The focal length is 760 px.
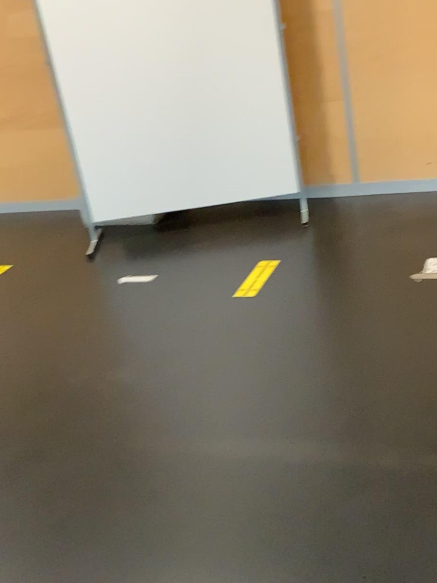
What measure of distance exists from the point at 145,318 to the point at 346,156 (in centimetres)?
174

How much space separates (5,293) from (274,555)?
2430 mm

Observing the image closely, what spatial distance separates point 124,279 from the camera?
3.84 m

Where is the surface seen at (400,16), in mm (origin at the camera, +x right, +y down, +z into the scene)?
(973, -1464, 3944)

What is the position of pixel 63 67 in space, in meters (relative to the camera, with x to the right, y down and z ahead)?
(-0.83, -1.20, 4.03)

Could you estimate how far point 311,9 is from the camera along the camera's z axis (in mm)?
4108

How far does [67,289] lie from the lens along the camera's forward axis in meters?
3.87

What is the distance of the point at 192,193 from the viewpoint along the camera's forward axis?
170 inches

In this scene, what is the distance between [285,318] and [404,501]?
1.21 metres

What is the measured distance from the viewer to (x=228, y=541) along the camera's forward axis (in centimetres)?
205

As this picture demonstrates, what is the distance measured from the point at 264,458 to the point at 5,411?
3.50 ft

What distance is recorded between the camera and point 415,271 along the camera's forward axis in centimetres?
333

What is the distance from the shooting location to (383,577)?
1.84 meters

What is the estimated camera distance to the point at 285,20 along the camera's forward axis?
4.13 metres

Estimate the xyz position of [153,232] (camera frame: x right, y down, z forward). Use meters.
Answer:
(-0.38, -0.34, 4.42)

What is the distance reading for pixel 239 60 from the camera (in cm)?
398

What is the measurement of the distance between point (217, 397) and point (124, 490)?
515 millimetres
